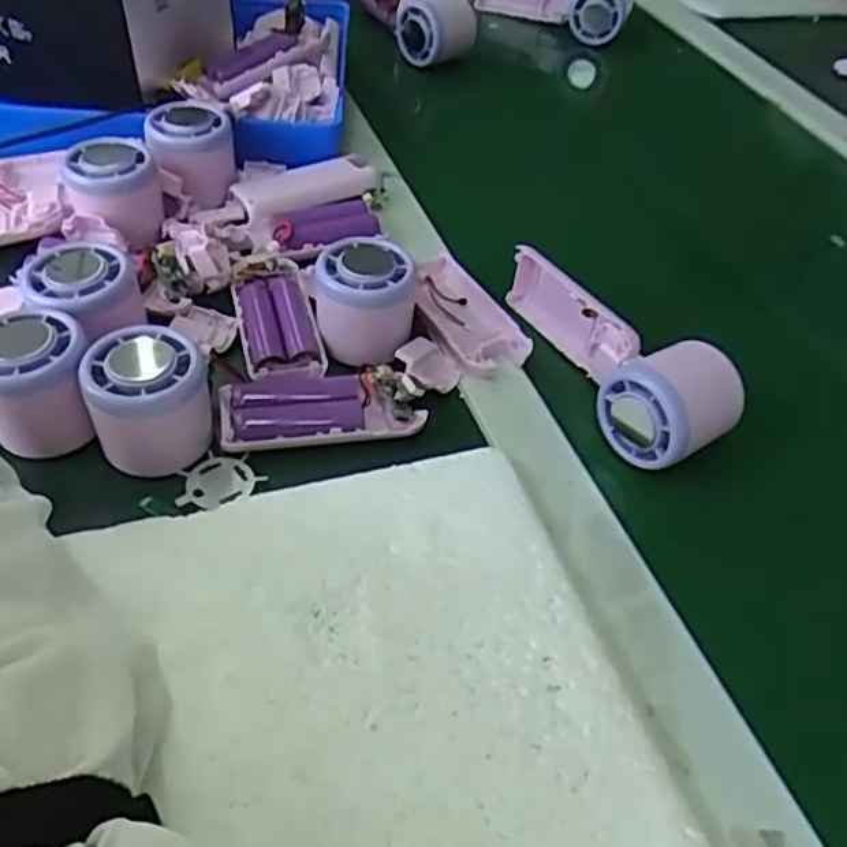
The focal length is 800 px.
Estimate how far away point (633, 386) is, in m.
0.429
